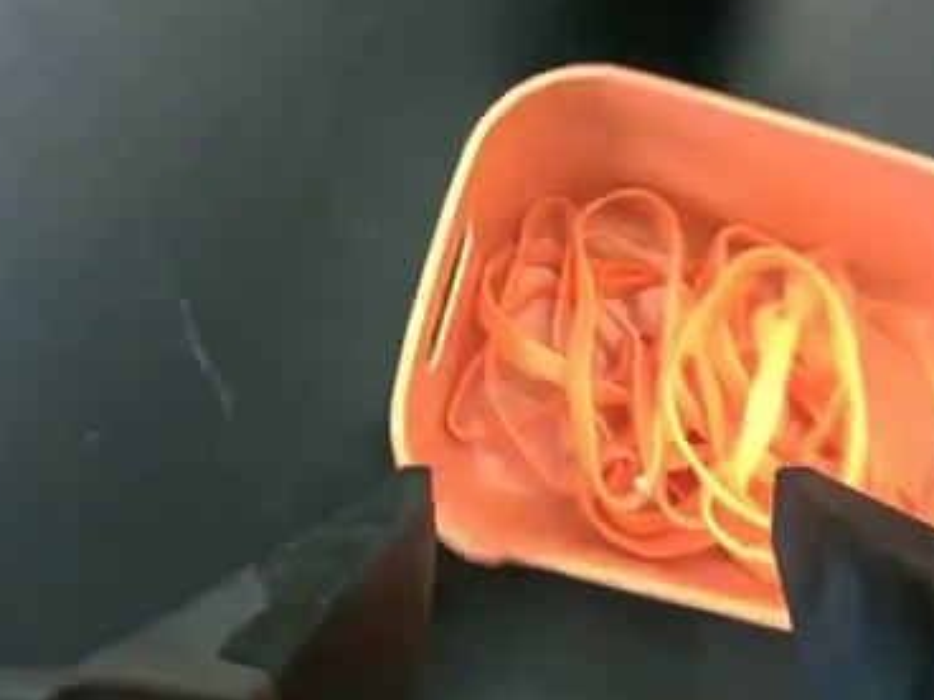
Prompt: Please say if the basket near (780, 351) is on the left or right of the tool.
Response: right

Prompt: Along the approach axis only, how far from the fingertips to the basket near (780, 351)?
Response: 8.3 centimeters

